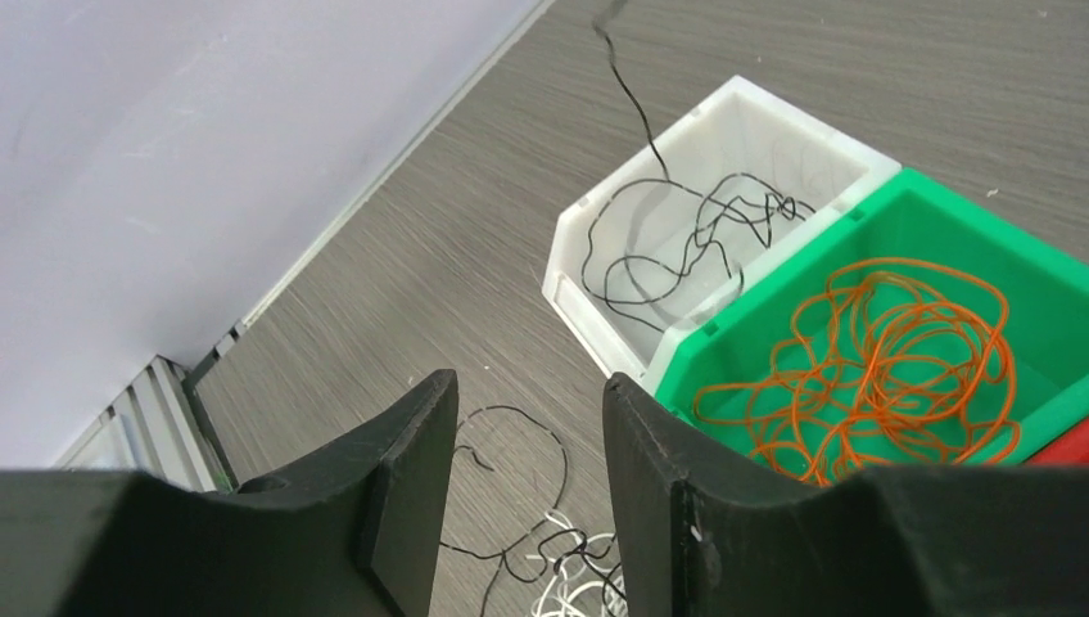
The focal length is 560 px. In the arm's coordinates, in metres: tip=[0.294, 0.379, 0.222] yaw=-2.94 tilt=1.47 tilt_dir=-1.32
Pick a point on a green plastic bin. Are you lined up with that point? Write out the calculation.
Green plastic bin: pixel (917, 221)
Where the gripper would land, going straight down: (683, 535)
Offset right in the image ≈ 0.145 m
Offset up in the image ≈ 0.114 m
Image right, in the arm's axes = (cos(yaw), sin(yaw)) = (cos(-2.94), sin(-2.94)) = (-0.980, -0.200)
Image up, in the arm's axes = (-sin(yaw), cos(yaw)) = (0.200, -0.980)
Move = offset right × image right + offset up × image up = 0.145 × (-0.980, -0.200) + 0.114 × (0.200, -0.980) = (-0.119, -0.141) m
Target = tip + move = (0.294, 0.379) + (-0.119, -0.141) = (0.175, 0.238) m
Distance to move = √((-0.119)² + (-0.141)²) = 0.185 m
Lined up (within 0.02 m)? 0.185 ≥ 0.02, so no
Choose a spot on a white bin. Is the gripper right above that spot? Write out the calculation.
White bin: pixel (746, 134)
Where the gripper would land, going straight down: (683, 535)
Offset right in the image ≈ 0.087 m
Offset up in the image ≈ 0.221 m
Image right, in the arm's axes = (cos(yaw), sin(yaw)) = (cos(-2.94), sin(-2.94)) = (-0.980, -0.200)
Image up, in the arm's axes = (-sin(yaw), cos(yaw)) = (0.200, -0.980)
Move = offset right × image right + offset up × image up = 0.087 × (-0.980, -0.200) + 0.221 × (0.200, -0.980) = (-0.041, -0.234) m
Target = tip + move = (0.294, 0.379) + (-0.041, -0.234) = (0.253, 0.145) m
Distance to move = √((-0.041)² + (-0.234)²) = 0.238 m
Lined up (within 0.02 m)? 0.238 ≥ 0.02, so no
